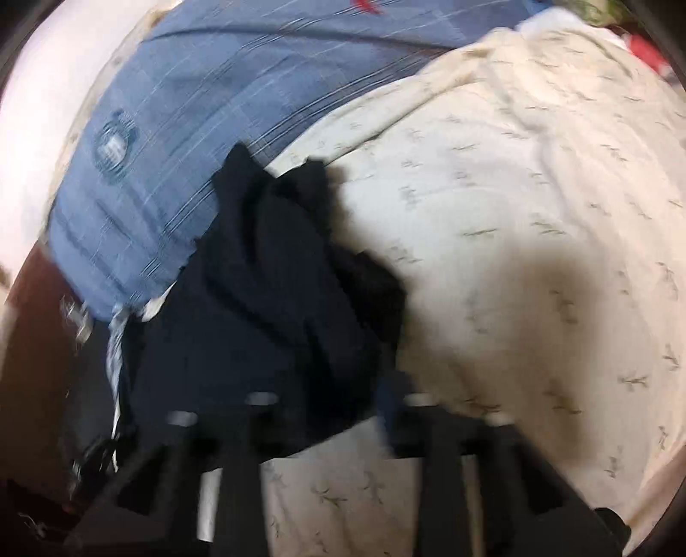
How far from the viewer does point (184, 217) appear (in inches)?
18.45

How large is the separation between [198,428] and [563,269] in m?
0.201

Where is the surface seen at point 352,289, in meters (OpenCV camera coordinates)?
(0.008, 0.004, 0.168)

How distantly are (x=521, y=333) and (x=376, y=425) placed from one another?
4.25 inches

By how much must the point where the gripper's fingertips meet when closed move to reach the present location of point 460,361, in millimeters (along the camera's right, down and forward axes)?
(71, 11, 13)

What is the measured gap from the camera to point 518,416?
0.108m

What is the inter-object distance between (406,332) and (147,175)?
0.570m

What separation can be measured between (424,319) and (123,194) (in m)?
0.641

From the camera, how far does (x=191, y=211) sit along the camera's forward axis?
1.523 feet

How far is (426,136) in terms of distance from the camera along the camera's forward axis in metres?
0.241

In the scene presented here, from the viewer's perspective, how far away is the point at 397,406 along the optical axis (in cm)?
7.8

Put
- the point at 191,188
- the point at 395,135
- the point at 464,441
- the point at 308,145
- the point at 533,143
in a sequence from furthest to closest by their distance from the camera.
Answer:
the point at 191,188, the point at 308,145, the point at 395,135, the point at 533,143, the point at 464,441

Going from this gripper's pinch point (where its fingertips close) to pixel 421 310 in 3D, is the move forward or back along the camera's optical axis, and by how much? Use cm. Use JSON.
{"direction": "forward", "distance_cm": 4.2}

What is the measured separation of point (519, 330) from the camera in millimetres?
129

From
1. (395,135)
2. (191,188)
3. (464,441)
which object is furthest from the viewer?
(191,188)

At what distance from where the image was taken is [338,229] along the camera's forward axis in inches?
9.82

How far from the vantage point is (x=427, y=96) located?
26.3 centimetres

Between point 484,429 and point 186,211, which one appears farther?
point 186,211

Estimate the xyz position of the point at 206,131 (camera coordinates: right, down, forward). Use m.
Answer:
(-0.250, -0.281, 0.385)

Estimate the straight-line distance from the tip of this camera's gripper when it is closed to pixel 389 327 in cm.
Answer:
5.1

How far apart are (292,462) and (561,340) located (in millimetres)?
210

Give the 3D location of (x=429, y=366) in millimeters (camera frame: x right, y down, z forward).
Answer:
(55, 52, 152)

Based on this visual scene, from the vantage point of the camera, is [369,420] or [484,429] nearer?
[484,429]

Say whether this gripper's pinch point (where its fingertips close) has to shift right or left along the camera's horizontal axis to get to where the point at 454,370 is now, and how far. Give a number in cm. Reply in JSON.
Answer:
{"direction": "right", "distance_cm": 6.7}

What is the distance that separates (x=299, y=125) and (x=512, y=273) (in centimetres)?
40.1

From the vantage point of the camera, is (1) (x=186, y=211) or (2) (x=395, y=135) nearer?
(2) (x=395, y=135)

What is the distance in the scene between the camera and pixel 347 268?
175mm
